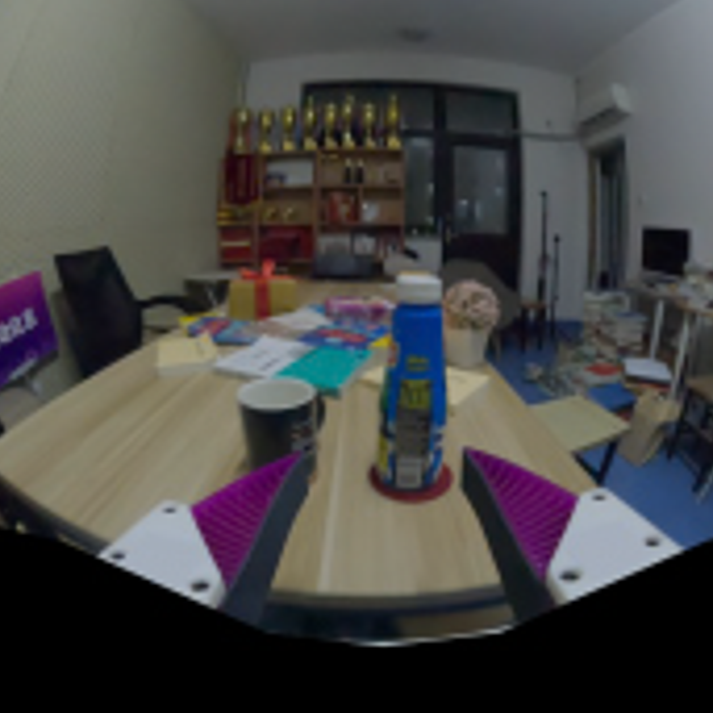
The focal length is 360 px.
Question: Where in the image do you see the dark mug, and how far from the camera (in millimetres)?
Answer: 281,419, 350 millimetres

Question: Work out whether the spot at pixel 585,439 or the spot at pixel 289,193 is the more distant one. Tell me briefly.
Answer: My answer is the spot at pixel 289,193.

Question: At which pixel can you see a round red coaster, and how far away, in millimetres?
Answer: 410,494, 353 millimetres

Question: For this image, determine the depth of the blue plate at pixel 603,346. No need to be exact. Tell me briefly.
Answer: I can't see the blue plate here.

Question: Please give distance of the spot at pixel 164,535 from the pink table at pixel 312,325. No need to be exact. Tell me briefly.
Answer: No pink table in view, so I can't say.

